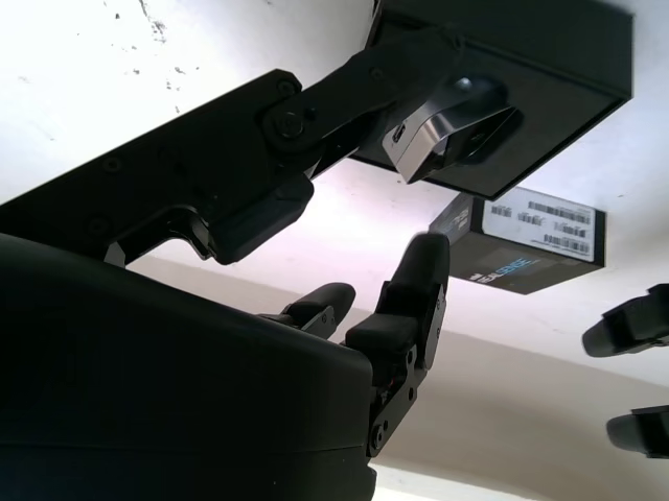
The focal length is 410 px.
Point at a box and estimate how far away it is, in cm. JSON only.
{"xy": [526, 242], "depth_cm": 25.2}
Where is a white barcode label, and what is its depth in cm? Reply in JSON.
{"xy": [537, 219], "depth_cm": 25.7}
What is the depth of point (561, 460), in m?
0.758
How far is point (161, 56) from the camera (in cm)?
22.1
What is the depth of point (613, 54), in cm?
13.2
